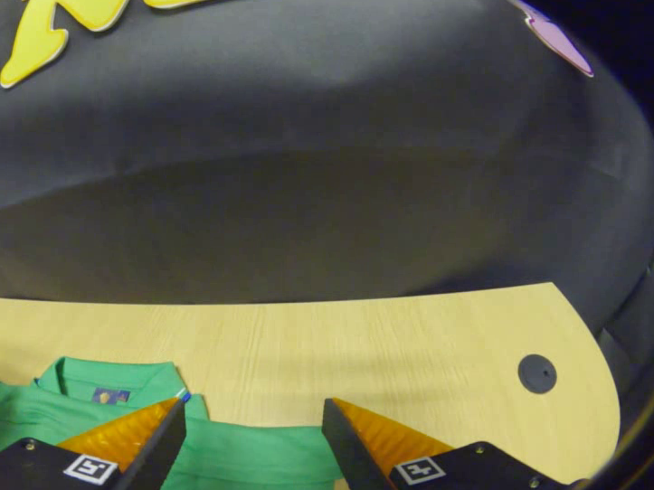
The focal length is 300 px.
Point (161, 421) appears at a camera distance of 0.085 metres.
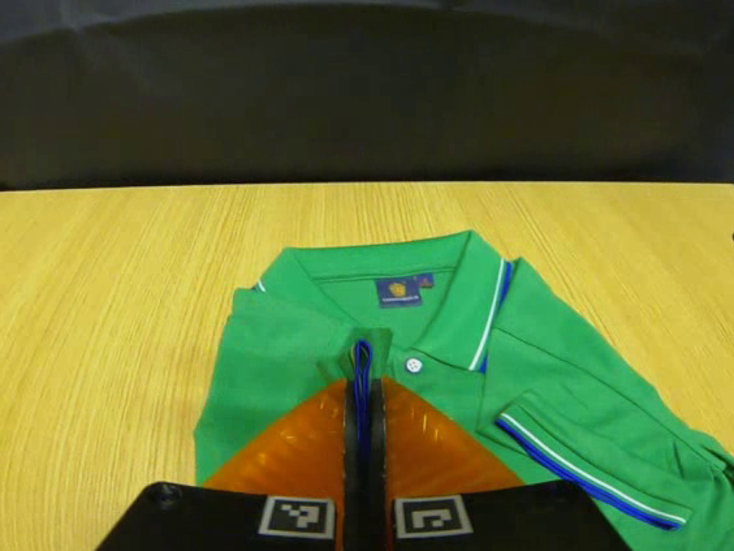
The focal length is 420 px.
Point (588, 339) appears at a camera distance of 0.232 metres.
